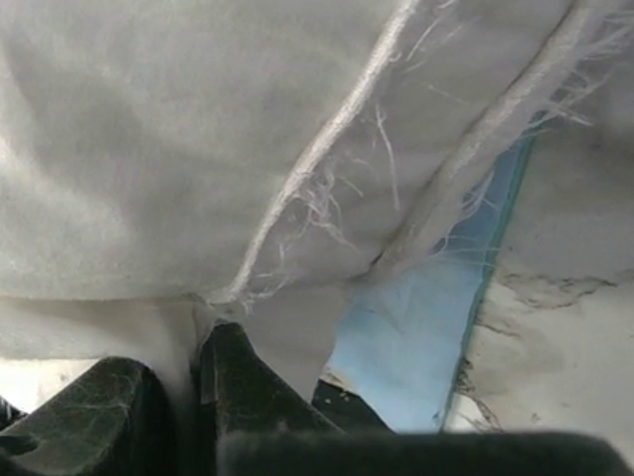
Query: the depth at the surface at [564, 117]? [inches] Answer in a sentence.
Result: The estimated depth of the surface at [564, 117] from the camera is 8.2 in.
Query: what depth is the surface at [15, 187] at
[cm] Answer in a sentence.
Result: The depth of the surface at [15, 187] is 10.7 cm.
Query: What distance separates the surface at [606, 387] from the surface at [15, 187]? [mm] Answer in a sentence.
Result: The surface at [606, 387] and the surface at [15, 187] are 196 mm apart.
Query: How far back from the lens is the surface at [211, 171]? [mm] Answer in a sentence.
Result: In camera coordinates, the surface at [211, 171] has a depth of 116 mm.
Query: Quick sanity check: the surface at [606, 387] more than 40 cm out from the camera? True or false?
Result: false
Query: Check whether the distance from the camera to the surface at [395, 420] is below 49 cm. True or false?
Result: true
